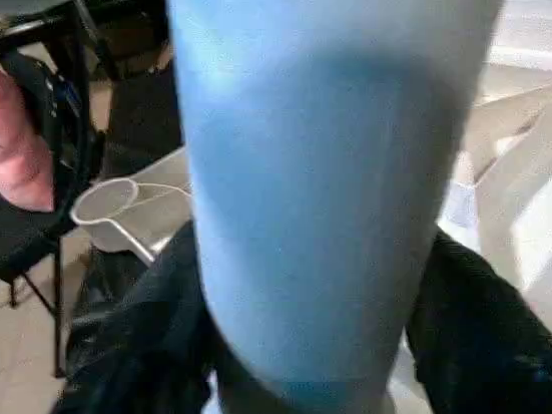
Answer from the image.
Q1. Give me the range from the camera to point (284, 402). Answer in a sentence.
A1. Its depth is about 3.1 inches.

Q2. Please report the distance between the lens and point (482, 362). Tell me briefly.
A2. Somewhere near 2.5 inches.

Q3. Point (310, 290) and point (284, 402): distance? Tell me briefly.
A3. Best guess: 1.2 inches.

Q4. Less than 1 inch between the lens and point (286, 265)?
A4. no

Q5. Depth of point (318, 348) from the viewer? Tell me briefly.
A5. Roughly 2.7 inches from the viewpoint.

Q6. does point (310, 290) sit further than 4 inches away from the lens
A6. no

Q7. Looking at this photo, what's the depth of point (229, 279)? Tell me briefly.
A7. Close to 2.7 inches.

